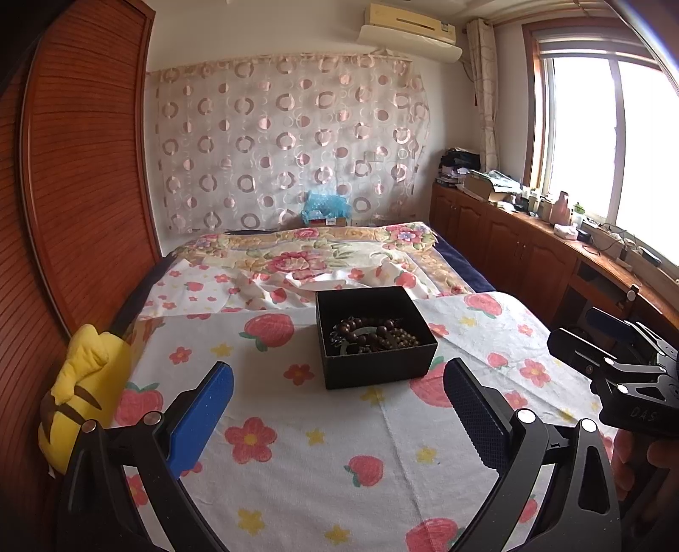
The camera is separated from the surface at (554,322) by 108.1 cm.
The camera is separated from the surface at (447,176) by 199.9 cm.
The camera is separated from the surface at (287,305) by 88.4 cm.
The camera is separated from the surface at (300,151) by 182.8 cm.
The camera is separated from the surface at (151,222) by 100.9 cm.
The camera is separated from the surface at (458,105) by 174.7 cm.
